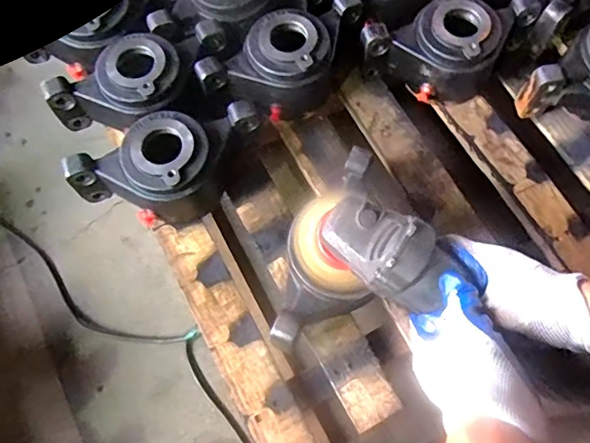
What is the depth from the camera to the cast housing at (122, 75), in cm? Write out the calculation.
Edge pixels: (57, 116), (199, 43)
True size across the view ≈ 20.3 cm
Apparent size = √((199 − 57)² + (116 − 43)²) = 160 px
Focal length ≈ 510 px
Depth = focal length × true size ÷ apparent size = 510 × 20.3 ÷ 160 = 64.7 cm
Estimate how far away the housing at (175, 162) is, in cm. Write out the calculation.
Edge pixels: (62, 161), (246, 139)
True size across the view ≈ 22.1 cm
Apparent size = √((246 − 62)² + (161 − 139)²) = 185 px
Depth = focal length × true size ÷ apparent size = 510 × 22.1 ÷ 185 = 60.9 cm
